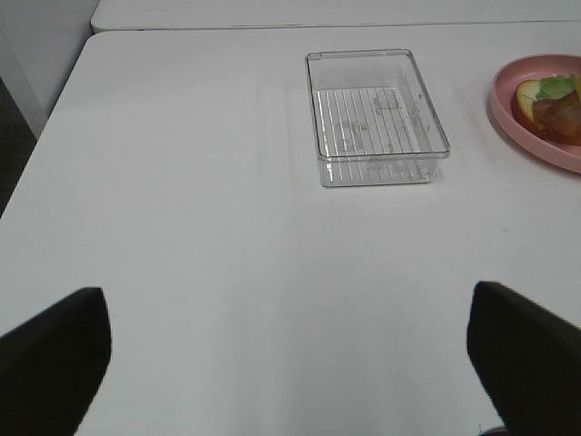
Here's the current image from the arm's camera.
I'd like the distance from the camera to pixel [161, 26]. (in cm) 70.2 cm
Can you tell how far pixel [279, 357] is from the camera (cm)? 35.9 cm
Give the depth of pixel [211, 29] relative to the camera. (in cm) 69.8 cm
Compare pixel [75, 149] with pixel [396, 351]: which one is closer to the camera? pixel [396, 351]
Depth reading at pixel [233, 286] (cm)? 40.2 cm
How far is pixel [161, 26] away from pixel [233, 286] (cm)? 48.1 cm
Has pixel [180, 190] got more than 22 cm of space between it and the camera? yes
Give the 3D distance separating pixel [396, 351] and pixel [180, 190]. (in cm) 26.8 cm
